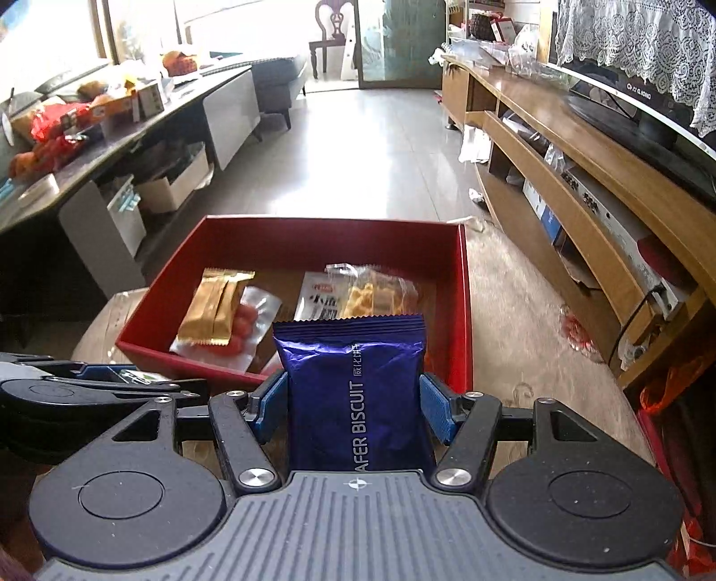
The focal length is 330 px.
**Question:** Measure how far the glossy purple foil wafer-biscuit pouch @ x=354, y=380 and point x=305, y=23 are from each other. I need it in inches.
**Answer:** 144.8 in

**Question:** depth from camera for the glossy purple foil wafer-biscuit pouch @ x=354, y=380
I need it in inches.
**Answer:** 5.3 in

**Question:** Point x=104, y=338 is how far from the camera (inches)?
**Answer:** 12.4 in

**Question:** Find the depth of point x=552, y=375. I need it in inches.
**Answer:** 10.1 in

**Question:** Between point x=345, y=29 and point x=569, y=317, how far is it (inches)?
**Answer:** 138.2 in

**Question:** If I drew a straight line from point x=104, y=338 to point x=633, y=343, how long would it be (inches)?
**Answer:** 24.3 in

